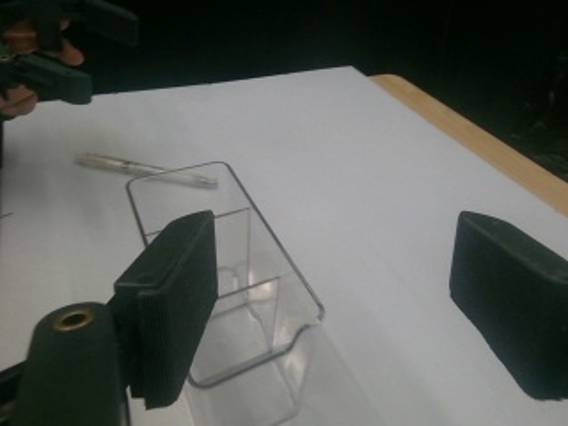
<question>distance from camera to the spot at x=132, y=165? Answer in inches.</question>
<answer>Approx. 15.4 in.</answer>
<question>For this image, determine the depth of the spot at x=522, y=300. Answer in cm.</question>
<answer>Approx. 7.1 cm.</answer>
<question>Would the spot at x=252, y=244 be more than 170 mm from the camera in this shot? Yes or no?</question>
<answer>Yes.</answer>
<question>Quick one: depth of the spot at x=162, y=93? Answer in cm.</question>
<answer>Approx. 52.9 cm.</answer>
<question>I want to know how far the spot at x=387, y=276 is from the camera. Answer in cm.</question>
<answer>Approx. 31.9 cm.</answer>
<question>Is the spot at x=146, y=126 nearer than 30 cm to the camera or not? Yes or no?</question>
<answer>No.</answer>
